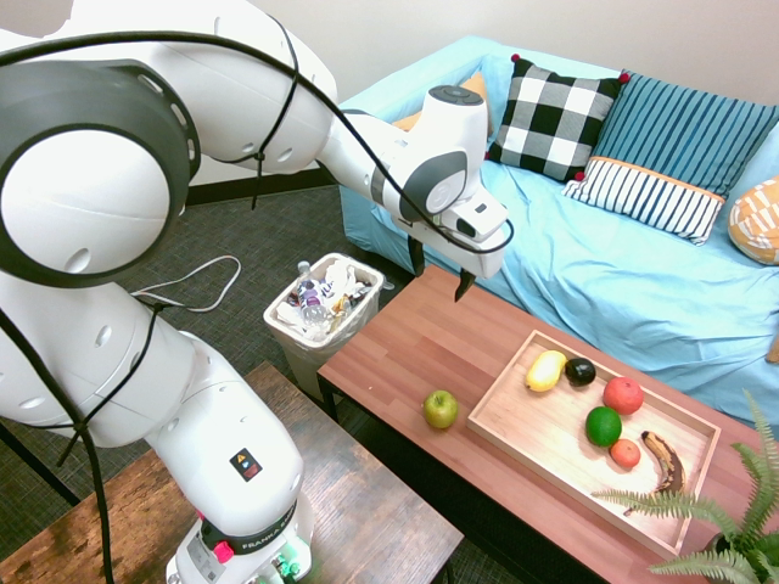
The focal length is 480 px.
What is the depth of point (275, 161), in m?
0.375
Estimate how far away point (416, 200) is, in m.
0.555
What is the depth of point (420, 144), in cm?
55.4
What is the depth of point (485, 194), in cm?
68.1
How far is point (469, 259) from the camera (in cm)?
71.5
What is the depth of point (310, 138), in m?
0.367
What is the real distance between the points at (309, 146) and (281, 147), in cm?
2.4
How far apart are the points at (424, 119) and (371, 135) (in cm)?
6.5
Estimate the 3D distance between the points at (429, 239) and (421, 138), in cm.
22.3
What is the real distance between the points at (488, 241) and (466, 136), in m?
0.154
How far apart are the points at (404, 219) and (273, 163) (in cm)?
41.3
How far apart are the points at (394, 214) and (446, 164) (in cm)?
24.1
